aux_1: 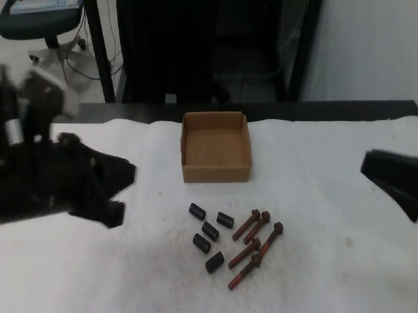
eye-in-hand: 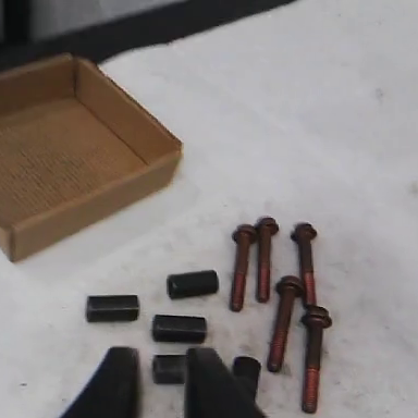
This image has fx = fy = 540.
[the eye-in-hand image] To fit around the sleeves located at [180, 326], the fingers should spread 1.7 cm.
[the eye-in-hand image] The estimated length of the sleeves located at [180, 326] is 3.5 cm.
